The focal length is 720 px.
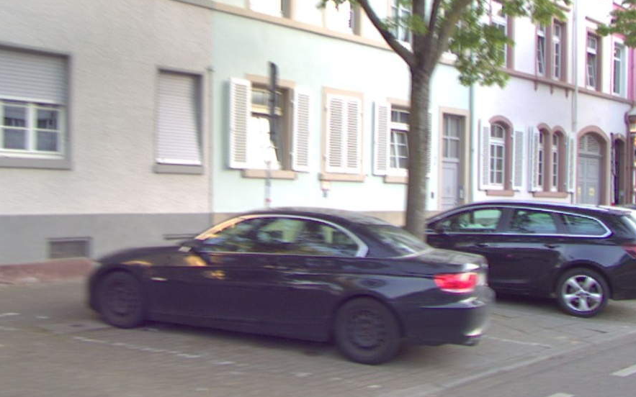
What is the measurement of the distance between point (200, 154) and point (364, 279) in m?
6.56

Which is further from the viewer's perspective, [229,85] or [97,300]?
[229,85]

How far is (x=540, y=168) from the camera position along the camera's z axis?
21787 millimetres

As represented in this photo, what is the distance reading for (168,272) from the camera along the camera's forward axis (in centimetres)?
739

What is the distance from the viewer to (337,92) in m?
15.2

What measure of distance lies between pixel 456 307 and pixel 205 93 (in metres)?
7.38

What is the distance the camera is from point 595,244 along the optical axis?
10.9 meters

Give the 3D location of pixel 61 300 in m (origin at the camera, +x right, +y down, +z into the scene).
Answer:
(-3.35, 1.29, 9.03)

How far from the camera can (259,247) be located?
8774 mm

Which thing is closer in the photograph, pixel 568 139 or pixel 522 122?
pixel 522 122

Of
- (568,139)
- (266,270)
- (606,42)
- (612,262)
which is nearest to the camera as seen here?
(266,270)

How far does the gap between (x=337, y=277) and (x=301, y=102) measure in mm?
7990

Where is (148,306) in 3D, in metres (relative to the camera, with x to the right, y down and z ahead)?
(-1.84, 1.13, 7.59)

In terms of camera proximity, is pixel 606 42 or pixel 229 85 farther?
pixel 606 42

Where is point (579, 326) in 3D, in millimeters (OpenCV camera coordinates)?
(3129, 1500, 9120)

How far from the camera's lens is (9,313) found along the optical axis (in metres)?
8.01

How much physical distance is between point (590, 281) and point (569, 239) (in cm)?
95

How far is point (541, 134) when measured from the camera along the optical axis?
21688 millimetres

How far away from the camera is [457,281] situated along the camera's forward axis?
656 cm

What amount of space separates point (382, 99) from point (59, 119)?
779cm

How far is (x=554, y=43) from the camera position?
22.5 metres

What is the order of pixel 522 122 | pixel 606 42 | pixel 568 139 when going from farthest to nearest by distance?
1. pixel 606 42
2. pixel 568 139
3. pixel 522 122

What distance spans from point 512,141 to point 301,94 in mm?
8591
